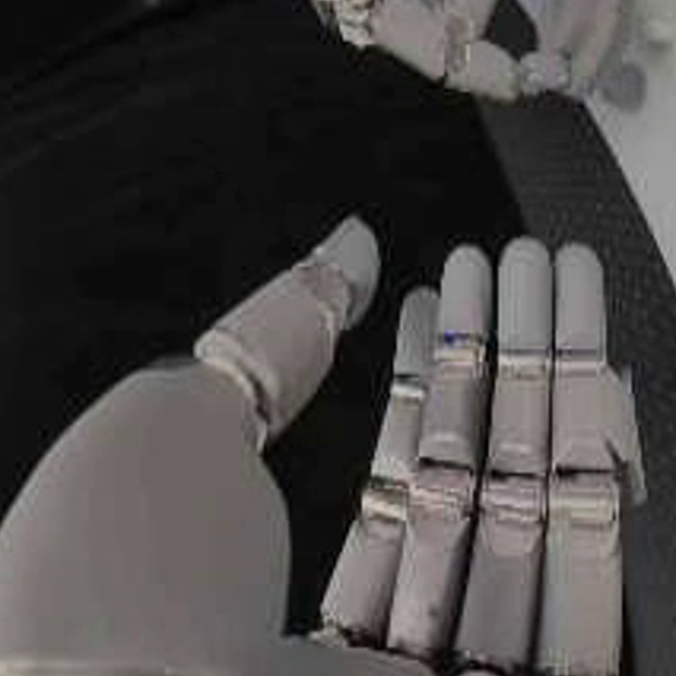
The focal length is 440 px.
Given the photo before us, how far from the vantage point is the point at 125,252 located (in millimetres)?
827

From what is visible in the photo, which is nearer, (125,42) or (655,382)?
(655,382)

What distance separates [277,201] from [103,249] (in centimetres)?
38.5

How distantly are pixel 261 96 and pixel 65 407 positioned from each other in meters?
0.72

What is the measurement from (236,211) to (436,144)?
0.43 meters

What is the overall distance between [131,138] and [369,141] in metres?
0.59

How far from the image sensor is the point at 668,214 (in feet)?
0.71

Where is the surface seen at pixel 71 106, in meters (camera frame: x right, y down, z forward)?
(-0.791, -0.588, 1.105)

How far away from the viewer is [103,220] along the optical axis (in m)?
0.88

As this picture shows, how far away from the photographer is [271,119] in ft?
3.14

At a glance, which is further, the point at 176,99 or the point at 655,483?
the point at 176,99

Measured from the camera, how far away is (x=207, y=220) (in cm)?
83.8

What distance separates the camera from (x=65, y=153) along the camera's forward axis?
3.300 ft

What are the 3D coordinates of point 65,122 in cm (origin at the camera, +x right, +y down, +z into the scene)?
(-78.8, -53.4, 107.4)

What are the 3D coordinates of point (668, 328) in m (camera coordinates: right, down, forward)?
(0.210, -0.010, 0.233)

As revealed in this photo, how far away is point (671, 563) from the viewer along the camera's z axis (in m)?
0.23

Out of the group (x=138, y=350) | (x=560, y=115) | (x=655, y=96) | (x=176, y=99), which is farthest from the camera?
(x=176, y=99)

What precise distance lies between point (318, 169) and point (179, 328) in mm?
381

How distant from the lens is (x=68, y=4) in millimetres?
1063

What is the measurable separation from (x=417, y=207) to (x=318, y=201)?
0.616 ft

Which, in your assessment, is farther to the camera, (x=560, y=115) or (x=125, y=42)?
(x=125, y=42)

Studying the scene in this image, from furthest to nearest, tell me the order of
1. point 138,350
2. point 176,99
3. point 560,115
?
point 176,99, point 138,350, point 560,115

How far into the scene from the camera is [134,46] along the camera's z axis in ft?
3.94
